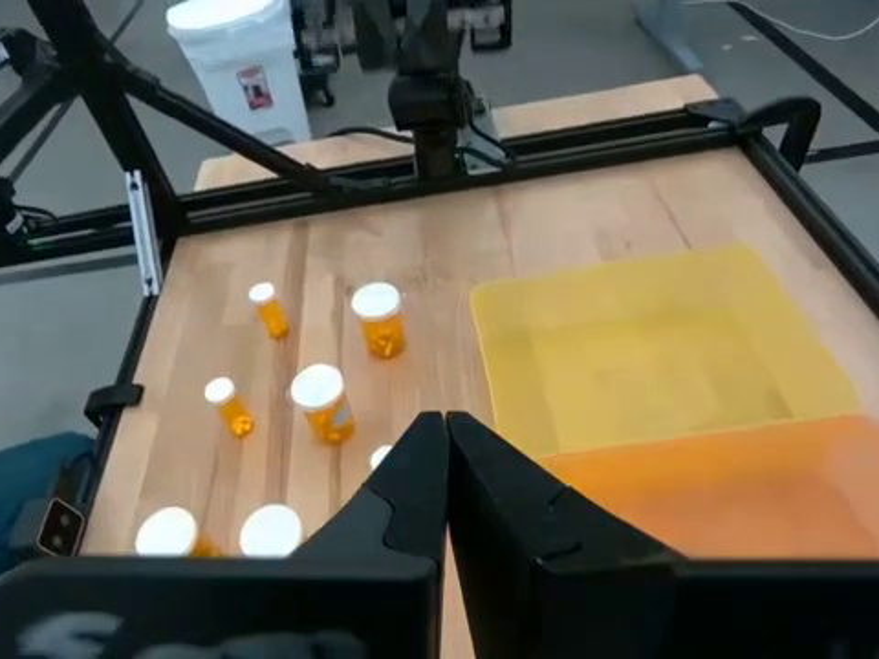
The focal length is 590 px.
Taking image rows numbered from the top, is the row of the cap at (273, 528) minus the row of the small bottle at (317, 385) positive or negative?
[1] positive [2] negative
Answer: [1] positive
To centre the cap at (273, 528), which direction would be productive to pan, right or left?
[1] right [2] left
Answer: [2] left
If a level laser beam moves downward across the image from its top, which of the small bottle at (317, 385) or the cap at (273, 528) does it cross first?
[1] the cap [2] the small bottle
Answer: [2] the small bottle
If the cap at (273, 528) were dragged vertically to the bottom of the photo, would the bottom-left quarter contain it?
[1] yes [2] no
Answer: [1] yes
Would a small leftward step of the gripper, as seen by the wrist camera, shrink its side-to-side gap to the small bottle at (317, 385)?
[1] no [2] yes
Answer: [2] yes
